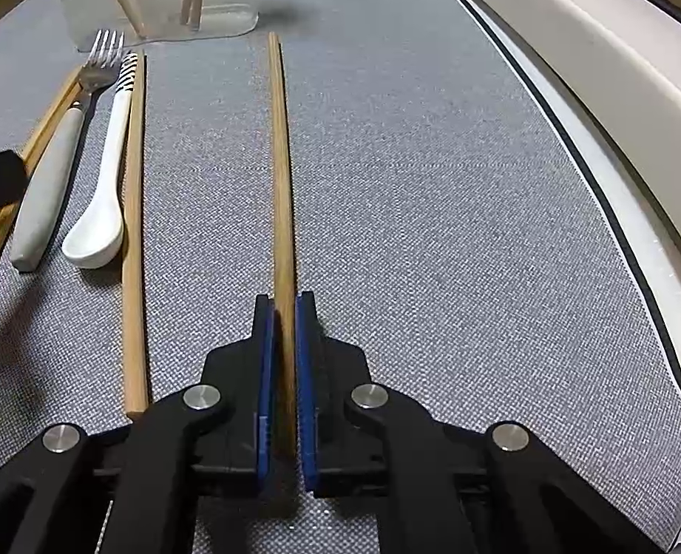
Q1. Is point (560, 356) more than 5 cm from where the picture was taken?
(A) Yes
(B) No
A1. A

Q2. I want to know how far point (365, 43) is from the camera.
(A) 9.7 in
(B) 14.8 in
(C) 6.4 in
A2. A

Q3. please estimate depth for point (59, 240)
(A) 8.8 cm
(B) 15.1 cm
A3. B

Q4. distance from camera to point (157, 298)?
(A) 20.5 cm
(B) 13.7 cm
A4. B

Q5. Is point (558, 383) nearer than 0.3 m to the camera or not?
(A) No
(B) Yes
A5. B

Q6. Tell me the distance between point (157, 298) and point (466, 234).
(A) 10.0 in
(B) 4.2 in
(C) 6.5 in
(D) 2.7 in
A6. B

